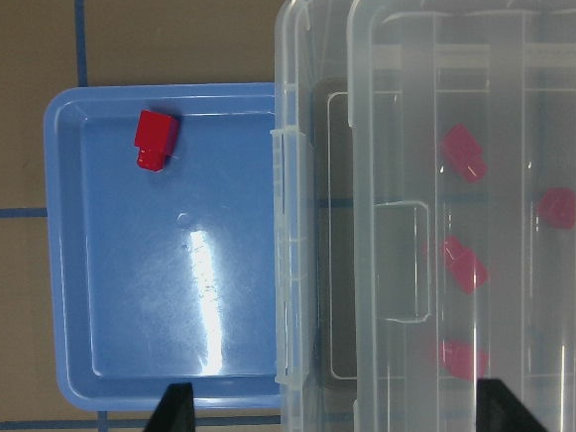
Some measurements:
Depth of pixel (339, 307) from the viewer?
=> About 49.4 cm.
What's the range from the camera to pixel (276, 71)?
=> About 32.7 cm.
What's the z-distance of pixel (207, 339) from the camera?
=> About 50.2 cm.
